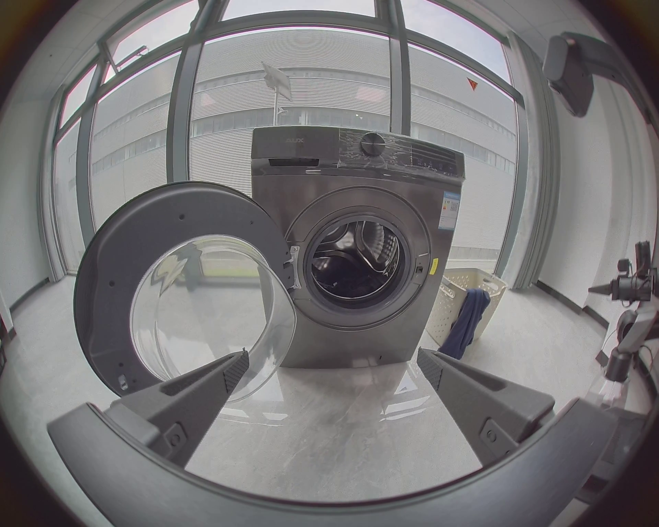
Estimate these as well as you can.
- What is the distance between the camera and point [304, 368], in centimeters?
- 66 centimeters
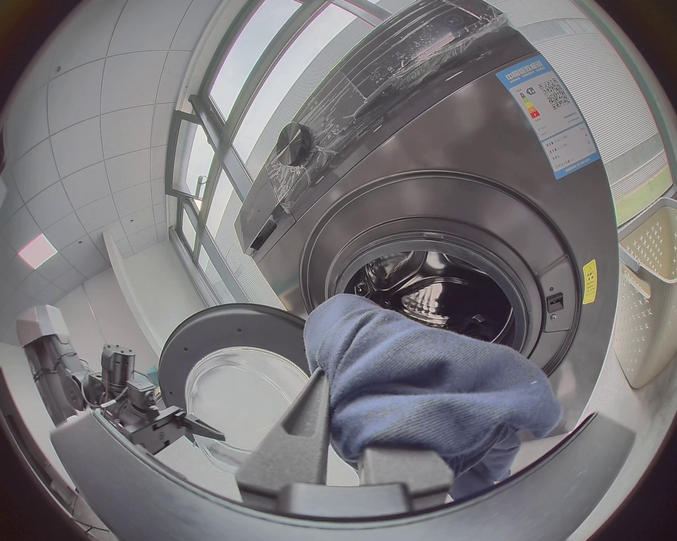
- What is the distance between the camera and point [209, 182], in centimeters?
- 170 centimeters
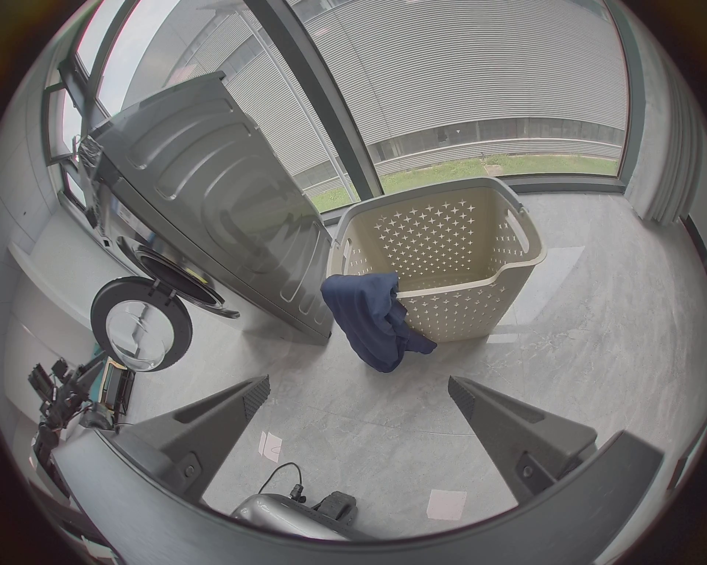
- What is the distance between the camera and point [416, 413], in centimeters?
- 44 centimeters
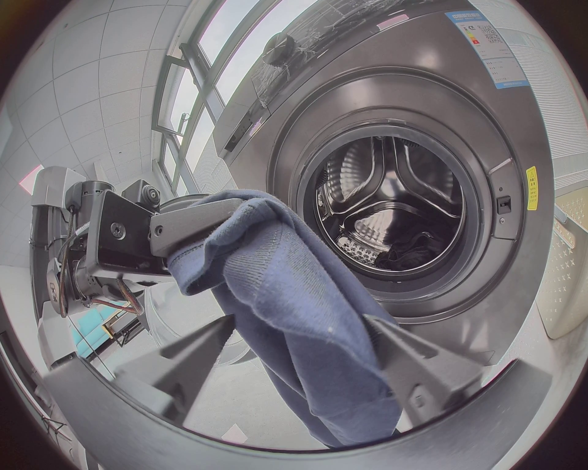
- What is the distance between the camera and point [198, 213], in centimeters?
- 9 centimeters
